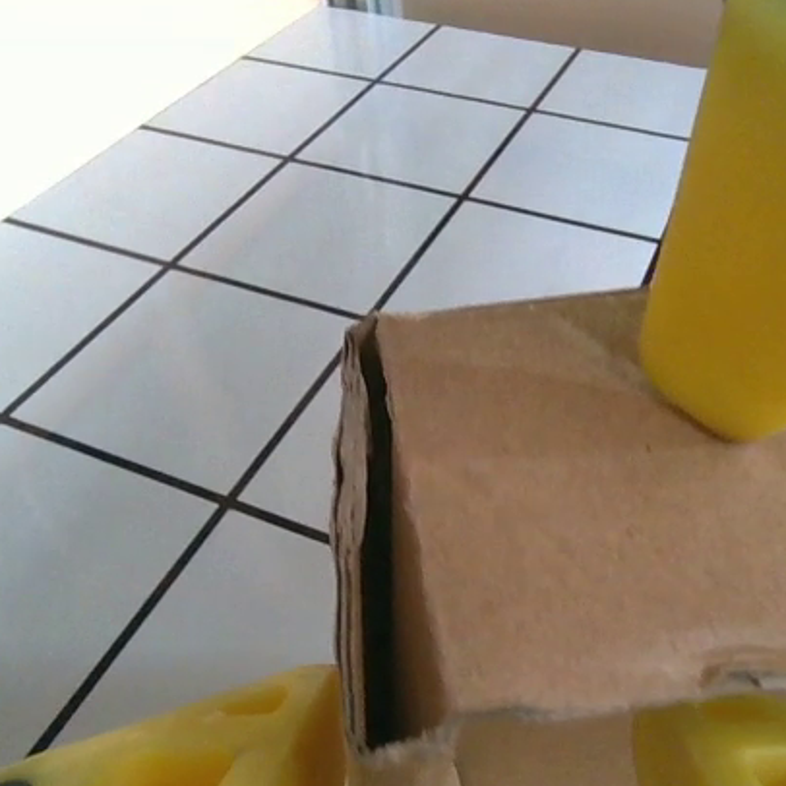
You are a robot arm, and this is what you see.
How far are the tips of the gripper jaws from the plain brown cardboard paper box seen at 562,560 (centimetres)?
It's 3.4 cm.

